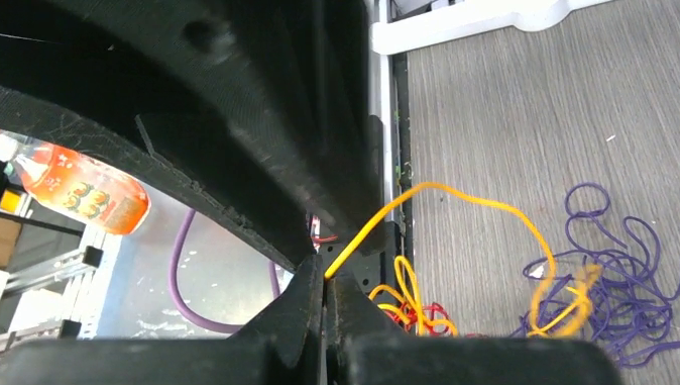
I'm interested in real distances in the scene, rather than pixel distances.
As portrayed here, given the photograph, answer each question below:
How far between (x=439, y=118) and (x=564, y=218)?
16.2 centimetres

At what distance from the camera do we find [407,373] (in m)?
0.032

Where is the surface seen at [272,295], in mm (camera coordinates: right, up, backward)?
(-70, -108, -453)

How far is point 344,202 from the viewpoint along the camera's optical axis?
0.122 meters

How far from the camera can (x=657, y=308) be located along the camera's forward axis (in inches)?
10.90

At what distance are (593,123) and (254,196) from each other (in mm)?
326

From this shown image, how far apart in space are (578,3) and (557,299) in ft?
0.901

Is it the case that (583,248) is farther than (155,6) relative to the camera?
Yes

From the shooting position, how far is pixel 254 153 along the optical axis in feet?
0.361

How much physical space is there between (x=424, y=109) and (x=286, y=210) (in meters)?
0.348

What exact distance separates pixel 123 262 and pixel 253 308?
299 millimetres

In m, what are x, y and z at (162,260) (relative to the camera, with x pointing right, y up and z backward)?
(-0.243, -0.093, -0.590)

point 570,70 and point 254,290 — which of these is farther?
point 254,290

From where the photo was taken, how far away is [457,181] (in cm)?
40.1

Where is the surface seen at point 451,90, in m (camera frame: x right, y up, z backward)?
(0.114, 0.104, -0.453)

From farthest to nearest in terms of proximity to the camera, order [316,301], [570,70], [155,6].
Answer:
[570,70] > [316,301] > [155,6]

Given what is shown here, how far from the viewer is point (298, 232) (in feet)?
0.480

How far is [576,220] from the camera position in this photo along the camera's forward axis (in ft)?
1.081

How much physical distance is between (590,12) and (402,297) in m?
0.310

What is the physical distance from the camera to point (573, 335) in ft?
0.968

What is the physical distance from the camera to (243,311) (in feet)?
1.520

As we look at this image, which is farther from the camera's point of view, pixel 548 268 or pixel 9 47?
pixel 548 268

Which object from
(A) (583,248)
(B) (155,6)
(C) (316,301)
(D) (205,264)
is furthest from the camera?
(D) (205,264)
